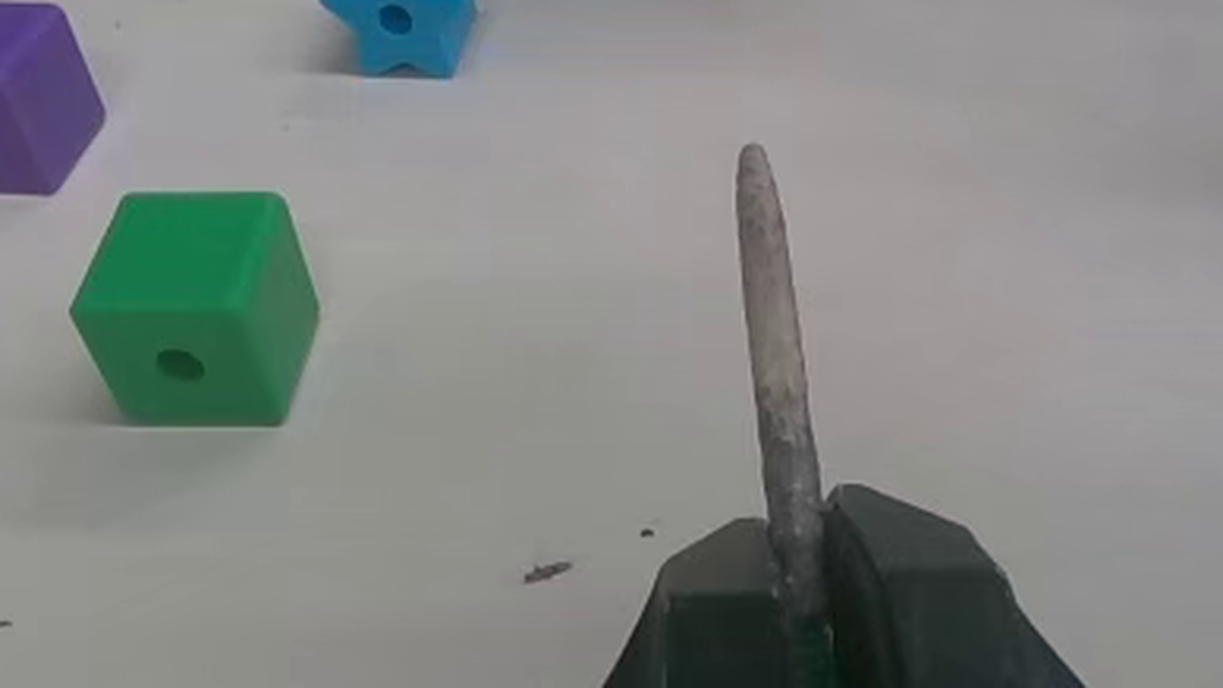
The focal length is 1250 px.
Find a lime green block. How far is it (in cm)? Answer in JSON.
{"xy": [193, 309], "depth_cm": 19.7}
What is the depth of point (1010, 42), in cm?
29.3
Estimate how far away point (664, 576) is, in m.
0.09
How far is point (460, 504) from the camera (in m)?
0.20
